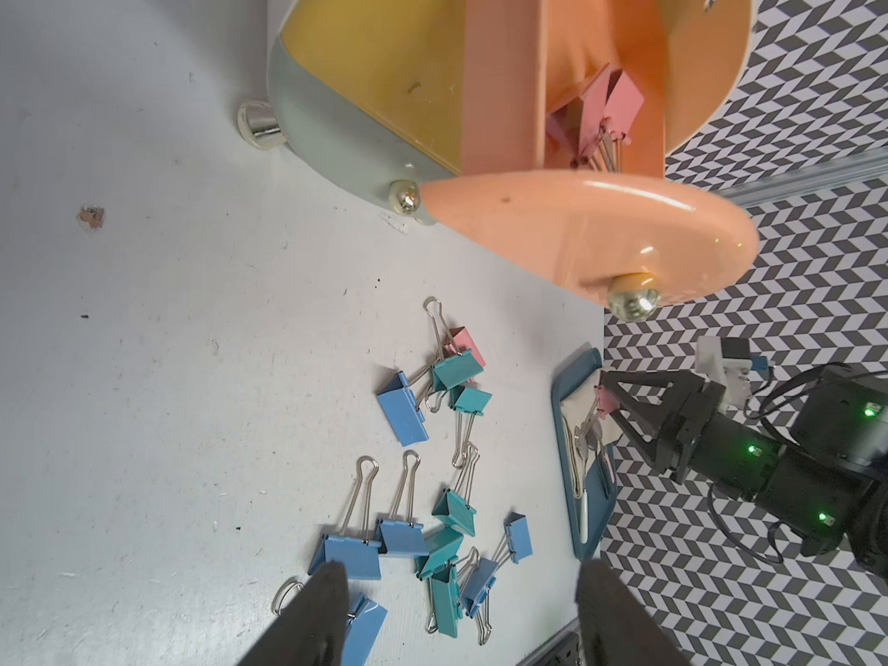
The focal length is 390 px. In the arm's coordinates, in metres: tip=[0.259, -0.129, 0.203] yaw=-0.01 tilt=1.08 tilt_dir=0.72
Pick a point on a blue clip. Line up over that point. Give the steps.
Blue clip: at (346, 550)
Where the gripper would land: (156, 487)
Error right in the picture ~ 0.118 m
Error up in the picture ~ -0.054 m
Picture right, in the arm's axes = (cos(yaw), sin(yaw)) = (cos(-0.01), sin(-0.01)) = (1.000, -0.010)
Picture up, in the arm's axes = (-sin(yaw), cos(yaw)) = (0.010, 1.000)
Move = error right * picture right + error up * picture up = 0.118 * (1.000, -0.010) + (-0.054) * (0.010, 1.000) = (0.117, -0.055) m
Target = tip + move = (0.259, -0.129) + (0.117, -0.055) = (0.376, -0.184) m
Distance to move = sqrt(0.117**2 + (-0.055)**2) = 0.129 m
Already lined up (within 0.02 m)? 0.129 >= 0.02, so no
